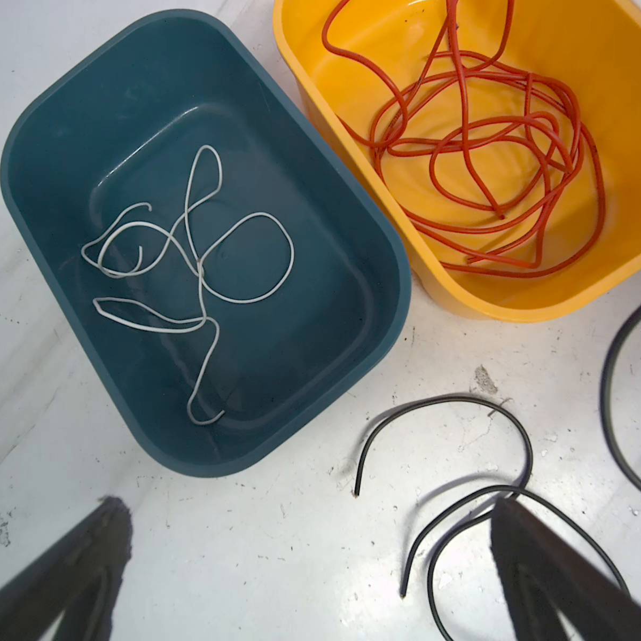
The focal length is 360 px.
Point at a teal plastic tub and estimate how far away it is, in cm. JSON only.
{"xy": [171, 90], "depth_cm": 25.8}
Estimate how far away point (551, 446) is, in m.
0.219
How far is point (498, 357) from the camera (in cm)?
23.0
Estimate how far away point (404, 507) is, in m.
0.222
